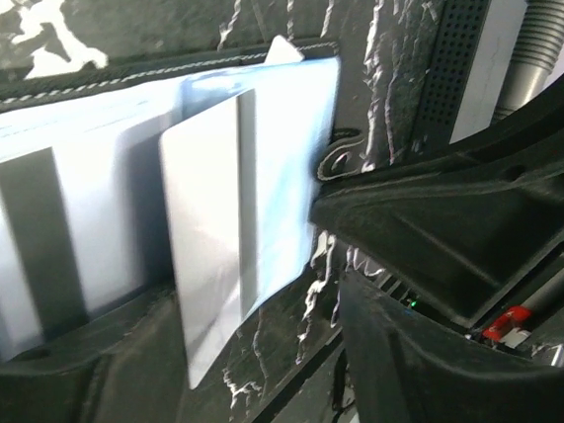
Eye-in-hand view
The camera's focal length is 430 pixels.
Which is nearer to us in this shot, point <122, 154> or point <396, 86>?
point <122, 154>
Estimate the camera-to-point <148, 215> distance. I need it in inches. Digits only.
4.6
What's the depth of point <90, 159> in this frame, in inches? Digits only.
3.9
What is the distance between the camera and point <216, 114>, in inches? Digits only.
4.8
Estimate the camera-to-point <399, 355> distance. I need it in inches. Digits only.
3.2
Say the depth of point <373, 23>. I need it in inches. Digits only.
7.9
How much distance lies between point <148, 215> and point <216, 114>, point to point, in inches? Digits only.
1.4
